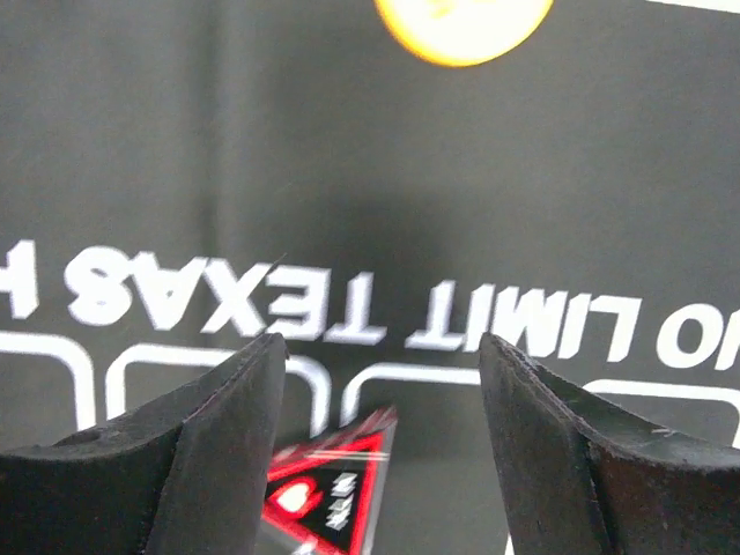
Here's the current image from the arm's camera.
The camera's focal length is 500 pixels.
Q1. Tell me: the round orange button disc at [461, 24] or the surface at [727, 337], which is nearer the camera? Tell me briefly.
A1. the round orange button disc at [461, 24]

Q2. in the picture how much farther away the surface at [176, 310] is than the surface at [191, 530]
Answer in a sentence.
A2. It's 8.5cm deeper.

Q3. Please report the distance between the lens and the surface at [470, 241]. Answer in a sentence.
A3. That's 16.0cm.

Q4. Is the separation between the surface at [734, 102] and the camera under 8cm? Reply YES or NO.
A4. NO

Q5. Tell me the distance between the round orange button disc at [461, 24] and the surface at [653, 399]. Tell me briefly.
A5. Around 14.4cm.

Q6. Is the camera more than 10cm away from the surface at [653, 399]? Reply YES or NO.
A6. YES

